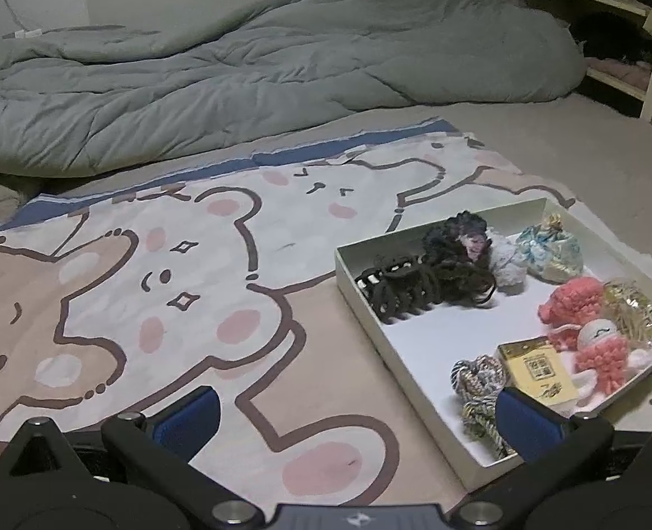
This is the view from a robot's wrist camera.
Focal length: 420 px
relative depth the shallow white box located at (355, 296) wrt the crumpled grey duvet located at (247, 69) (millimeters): -473
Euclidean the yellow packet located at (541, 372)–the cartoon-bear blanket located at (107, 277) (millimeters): 492
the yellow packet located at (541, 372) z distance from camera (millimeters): 314
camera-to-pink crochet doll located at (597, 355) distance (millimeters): 308
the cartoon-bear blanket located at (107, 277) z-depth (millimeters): 475
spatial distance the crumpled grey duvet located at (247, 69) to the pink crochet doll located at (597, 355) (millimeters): 871
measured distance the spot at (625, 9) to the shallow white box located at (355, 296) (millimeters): 1232
